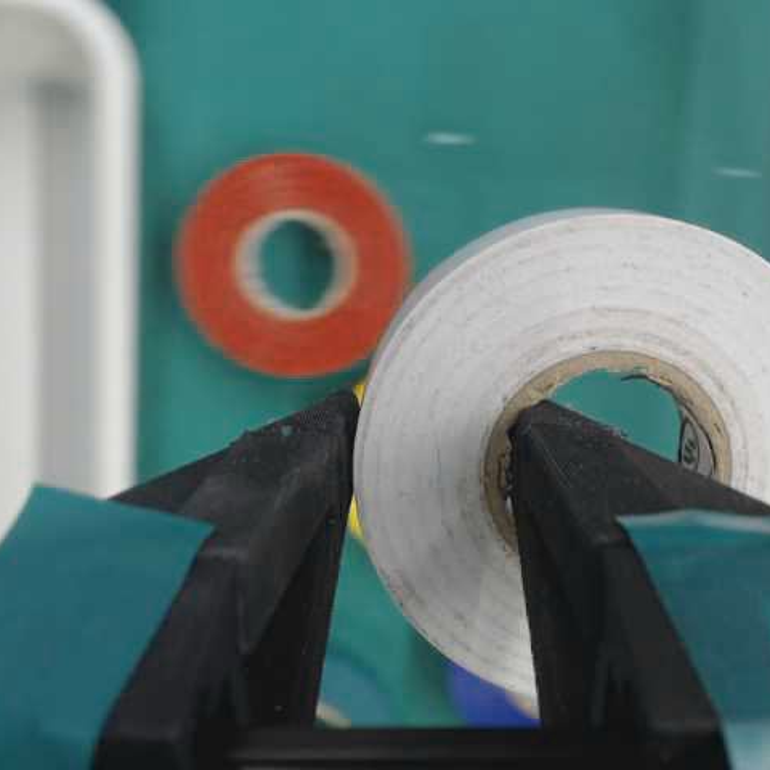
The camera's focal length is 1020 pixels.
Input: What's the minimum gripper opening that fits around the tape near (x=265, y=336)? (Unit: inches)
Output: Approximately 3.0 in.
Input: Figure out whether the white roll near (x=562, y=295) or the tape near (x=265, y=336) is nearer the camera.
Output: The white roll.
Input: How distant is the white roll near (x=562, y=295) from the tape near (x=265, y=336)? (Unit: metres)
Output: Approximately 0.215 m.
